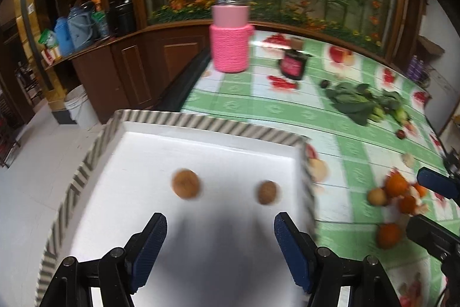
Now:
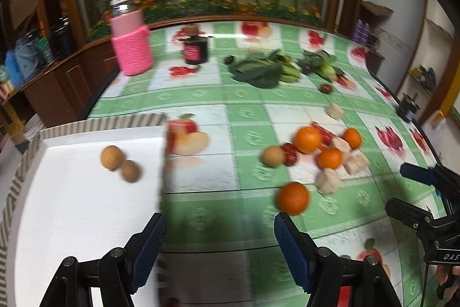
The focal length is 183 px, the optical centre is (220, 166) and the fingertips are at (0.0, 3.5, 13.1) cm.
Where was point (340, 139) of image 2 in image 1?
[414, 188]
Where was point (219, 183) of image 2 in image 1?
[338, 215]
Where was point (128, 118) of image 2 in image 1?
[262, 130]
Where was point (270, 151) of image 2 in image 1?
[375, 192]
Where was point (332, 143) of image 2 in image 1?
[409, 191]
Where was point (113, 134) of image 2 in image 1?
[232, 140]
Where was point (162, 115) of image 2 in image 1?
[300, 137]
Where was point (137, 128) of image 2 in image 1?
[267, 142]
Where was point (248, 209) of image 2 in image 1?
[358, 241]
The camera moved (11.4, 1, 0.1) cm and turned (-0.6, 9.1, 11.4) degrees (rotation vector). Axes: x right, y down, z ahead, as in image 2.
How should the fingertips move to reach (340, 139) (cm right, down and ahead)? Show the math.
Match in image 1: (414, 188)
Lens distortion: too large to triangulate
Estimated depth ≈ 20.0 cm
Right of the camera ≈ 15.7 cm
Down from the camera ≈ -3.6 cm
Offset = (right, down, depth) − fingertips = (15.7, -3.6, 20.0) − (0.0, 3.5, 13.1) = (15.7, -7.1, 6.9) cm
Between the fingers? no
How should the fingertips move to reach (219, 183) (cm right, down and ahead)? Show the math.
Match in image 1: (338, 215)
Lens distortion: too large to triangulate
Estimated depth ≈ 18.5 cm
Right of the camera = (x − centre x) × depth ÷ focal length = (219 − 220) × 18.5 ÷ 183 = -0.1 cm
Down from the camera = (y − centre y) × depth ÷ focal length = (183 − 166) × 18.5 ÷ 183 = 1.7 cm
Offset = (right, down, depth) − fingertips = (-0.1, 1.7, 18.5) − (0.0, 3.5, 13.1) = (-0.1, -1.8, 5.4) cm
Between the fingers? no
